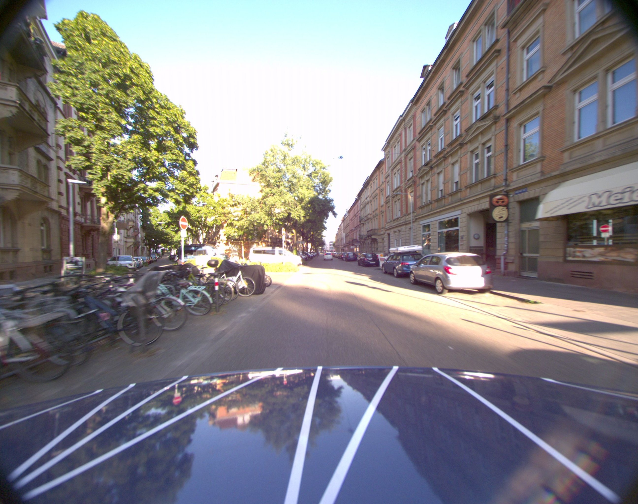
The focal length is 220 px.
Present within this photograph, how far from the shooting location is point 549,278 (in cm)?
918

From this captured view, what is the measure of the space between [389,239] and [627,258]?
83.6ft

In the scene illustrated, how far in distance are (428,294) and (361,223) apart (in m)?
42.7

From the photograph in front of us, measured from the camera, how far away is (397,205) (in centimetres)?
2747

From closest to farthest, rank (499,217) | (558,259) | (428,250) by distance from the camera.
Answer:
(558,259) → (499,217) → (428,250)

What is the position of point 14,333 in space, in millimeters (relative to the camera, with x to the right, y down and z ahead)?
(-3755, 971, 2751)

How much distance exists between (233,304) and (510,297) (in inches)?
362

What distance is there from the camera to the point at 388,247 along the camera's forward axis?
1283 inches

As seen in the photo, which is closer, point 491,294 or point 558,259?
point 491,294

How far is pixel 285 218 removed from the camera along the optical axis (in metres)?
27.6

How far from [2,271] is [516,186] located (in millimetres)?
24665

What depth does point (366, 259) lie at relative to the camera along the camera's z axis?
22.9 metres

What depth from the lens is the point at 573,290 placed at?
26.5 feet

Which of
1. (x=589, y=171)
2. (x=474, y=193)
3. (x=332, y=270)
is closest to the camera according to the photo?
(x=589, y=171)

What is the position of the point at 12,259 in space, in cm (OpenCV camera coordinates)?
(-1595, 27, 1162)

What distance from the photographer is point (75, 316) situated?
3819mm

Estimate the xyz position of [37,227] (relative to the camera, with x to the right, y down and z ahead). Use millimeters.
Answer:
(-17733, -1719, 14045)

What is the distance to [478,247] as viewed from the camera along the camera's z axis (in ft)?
47.9

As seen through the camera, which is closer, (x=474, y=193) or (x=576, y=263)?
(x=576, y=263)

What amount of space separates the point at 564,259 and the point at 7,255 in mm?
25077

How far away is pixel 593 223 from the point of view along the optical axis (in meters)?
7.78

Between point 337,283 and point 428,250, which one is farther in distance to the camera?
point 428,250

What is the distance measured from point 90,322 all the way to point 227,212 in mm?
31712
